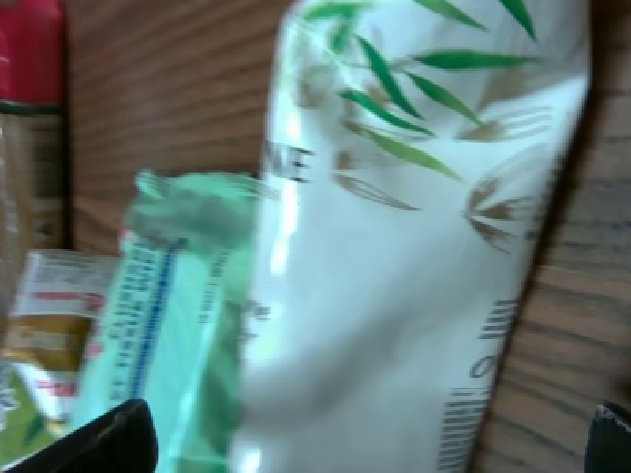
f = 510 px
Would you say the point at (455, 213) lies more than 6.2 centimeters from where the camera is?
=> yes
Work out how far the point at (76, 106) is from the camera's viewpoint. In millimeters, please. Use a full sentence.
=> Relative to the camera, the point at (76, 106) sits at a depth of 247 millimeters.
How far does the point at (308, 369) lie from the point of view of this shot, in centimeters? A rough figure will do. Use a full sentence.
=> The point at (308, 369) sits 10 centimeters from the camera.
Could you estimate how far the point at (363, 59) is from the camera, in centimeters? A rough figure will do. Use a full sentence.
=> Seen from the camera, the point at (363, 59) lies at a depth of 8 centimeters.
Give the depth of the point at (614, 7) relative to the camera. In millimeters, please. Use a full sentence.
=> The point at (614, 7) appears at a camera distance of 93 millimeters.
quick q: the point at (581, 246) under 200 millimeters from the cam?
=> yes
